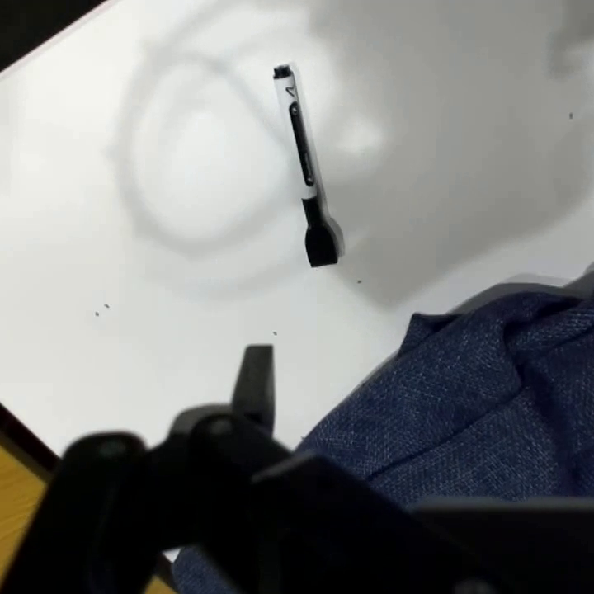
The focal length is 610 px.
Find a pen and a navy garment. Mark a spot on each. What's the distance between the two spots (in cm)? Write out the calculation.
Pen: at (308, 173), depth ≈ 35.8 cm
Navy garment: at (498, 412), depth ≈ 38.1 cm
Difference in the image plane ≈ 18.8 cm
Depth difference = 38.1 − 35.8 = 2.3 cm
Straight-line distance = √(difference in the image plane² + depth difference²) = √(18.8² + 2.3²) = 18.9 cm
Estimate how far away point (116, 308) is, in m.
0.409
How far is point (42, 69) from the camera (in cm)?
32.7
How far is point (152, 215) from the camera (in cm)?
37.5
